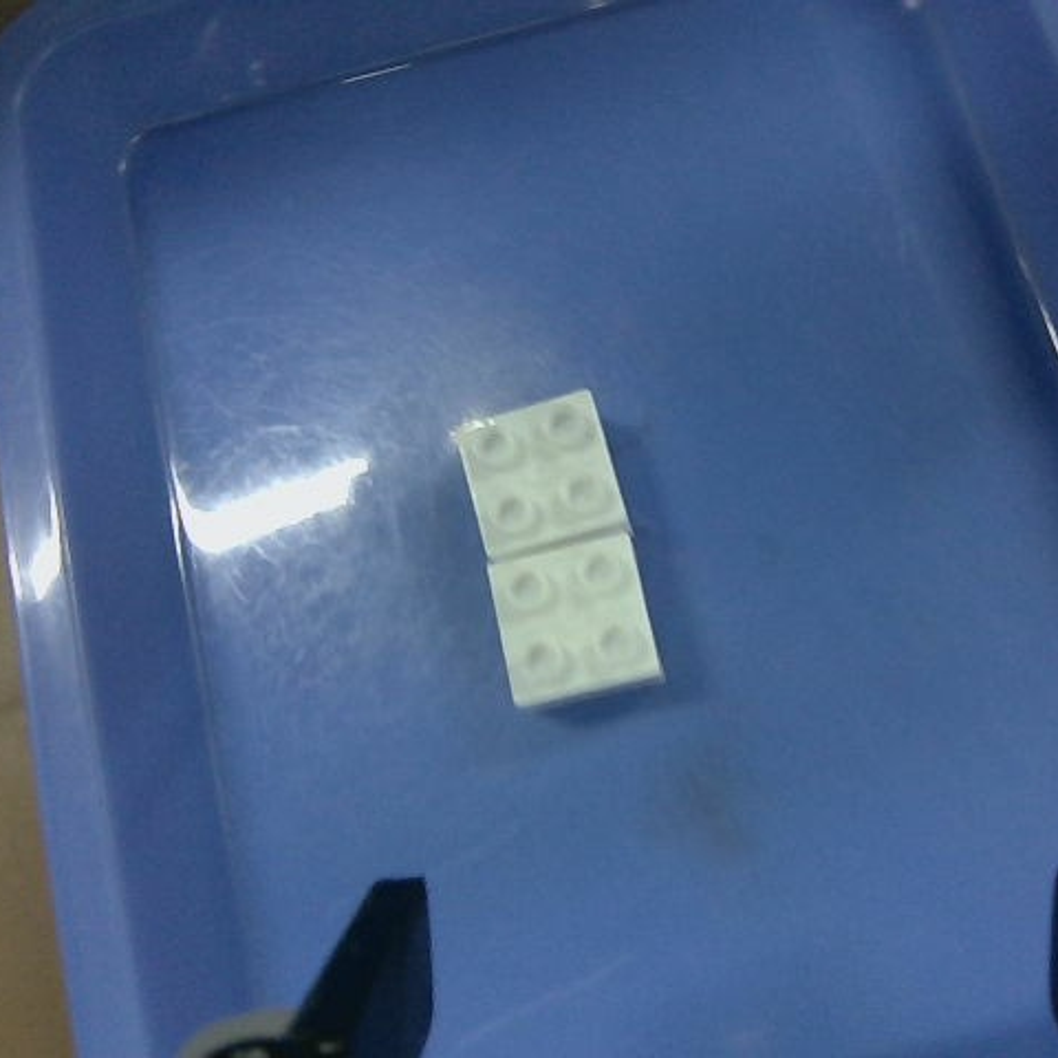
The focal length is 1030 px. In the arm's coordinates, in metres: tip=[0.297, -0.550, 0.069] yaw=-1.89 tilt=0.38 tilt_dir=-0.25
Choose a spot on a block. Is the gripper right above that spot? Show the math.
Block: pixel (574, 622)
Spot straight below the gripper: (724, 871)
Error right in the picture ≈ -0.031 m
Error up in the picture ≈ 0.052 m
Picture right, in the arm's axes = (cos(yaw), sin(yaw)) = (cos(-1.89), sin(-1.89)) = (-0.314, -0.949)
Picture up, in the arm's axes = (-sin(yaw), cos(yaw)) = (0.949, -0.314)
Move = error right · picture right + error up · picture up = -0.031 · (-0.314, -0.949) + 0.052 · (0.949, -0.314) = (0.059, 0.013) m
Target = tip + move = (0.297, -0.550) + (0.059, 0.013) = (0.356, -0.537) m
Length of the move = √(0.059² + 0.013²) = 0.060 m
Lined up (within 0.02 m)? 0.060 ≥ 0.02, so no
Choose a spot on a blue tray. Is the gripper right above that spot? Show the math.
Blue tray: pixel (999, 605)
Spot straight below the gripper: (724, 871)
Error right in the picture ≈ 0.065 m
Error up in the picture ≈ 0.057 m
Picture right, in the arm's axes = (cos(yaw), sin(yaw)) = (cos(-1.89), sin(-1.89)) = (-0.314, -0.949)
Picture up, in the arm's axes = (-sin(yaw), cos(yaw)) = (0.949, -0.314)
Move = error right · picture right + error up · picture up = 0.065 · (-0.314, -0.949) + 0.057 · (0.949, -0.314) = (0.034, -0.080) m
Target = tip + move = (0.297, -0.550) + (0.034, -0.080) = (0.331, -0.630) m
Length of the move = √(0.034² + (-0.080)²) = 0.087 m
Lined up (within 0.02 m)? 0.087 ≥ 0.02, so no
